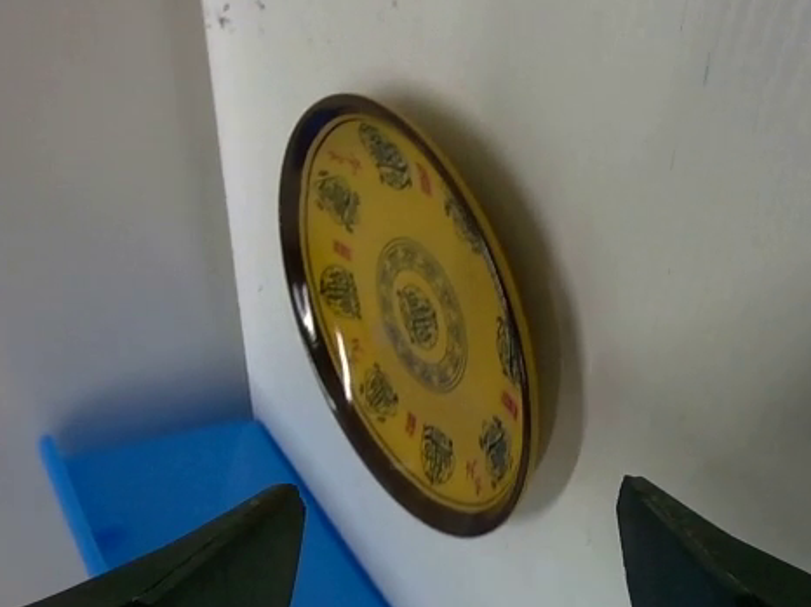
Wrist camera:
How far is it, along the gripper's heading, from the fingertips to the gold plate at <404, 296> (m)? 0.102 m
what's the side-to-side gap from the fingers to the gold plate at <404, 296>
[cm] 2.2 cm left
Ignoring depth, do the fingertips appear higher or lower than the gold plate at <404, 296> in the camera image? lower
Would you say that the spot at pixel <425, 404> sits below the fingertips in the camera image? no
